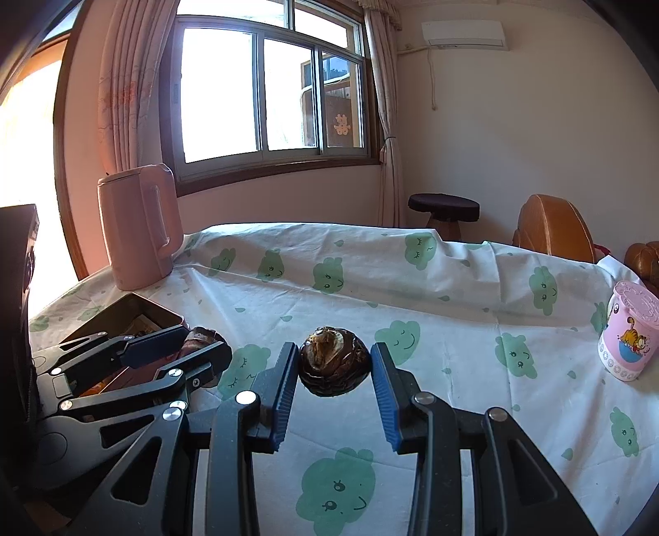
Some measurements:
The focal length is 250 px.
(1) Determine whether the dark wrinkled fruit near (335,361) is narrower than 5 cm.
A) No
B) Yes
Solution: B) Yes
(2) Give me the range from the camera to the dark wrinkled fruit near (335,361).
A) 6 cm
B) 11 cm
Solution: B) 11 cm
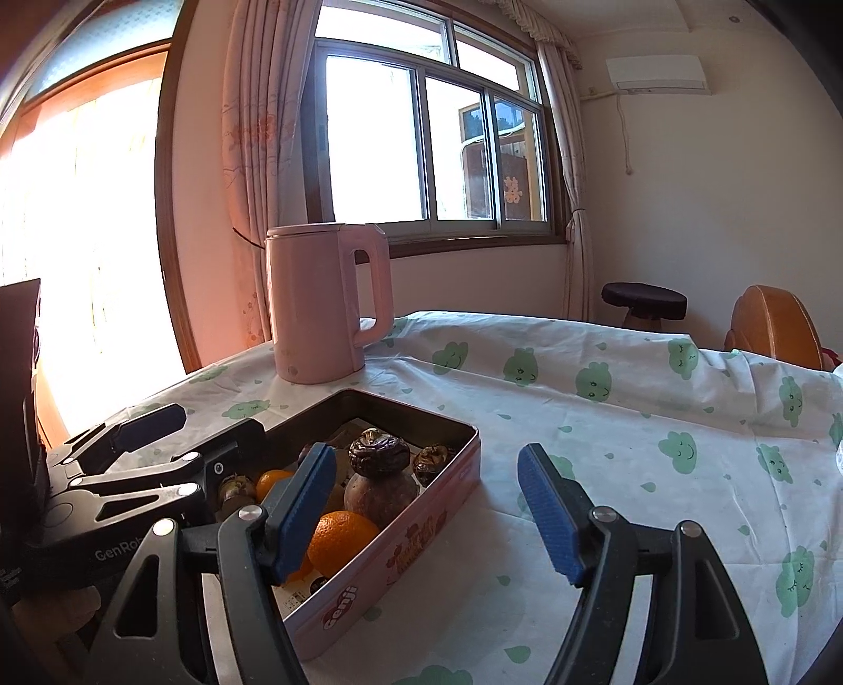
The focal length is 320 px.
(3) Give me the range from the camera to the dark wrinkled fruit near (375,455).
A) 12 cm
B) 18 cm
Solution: B) 18 cm
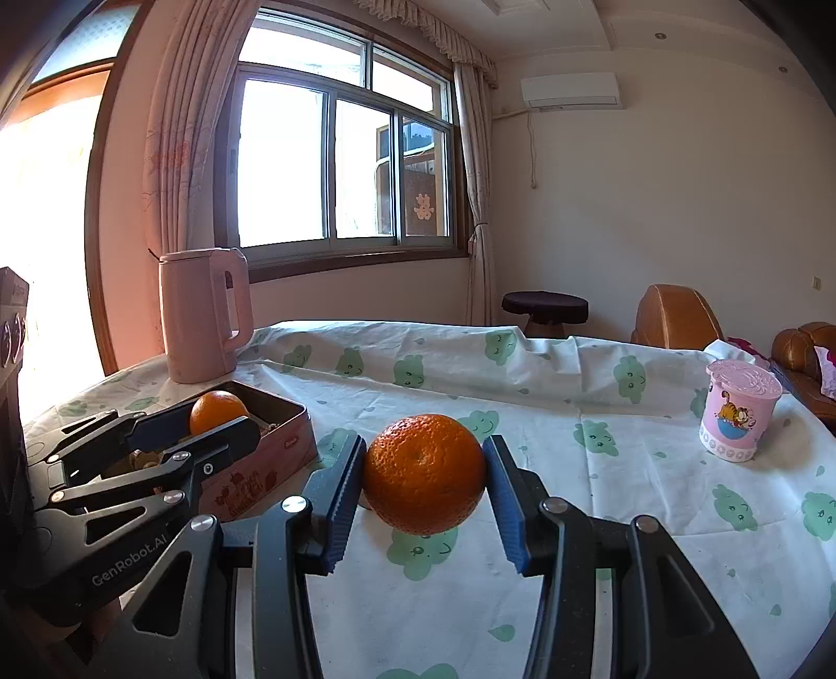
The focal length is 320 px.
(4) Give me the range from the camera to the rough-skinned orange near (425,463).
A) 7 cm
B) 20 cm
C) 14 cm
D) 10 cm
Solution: D) 10 cm
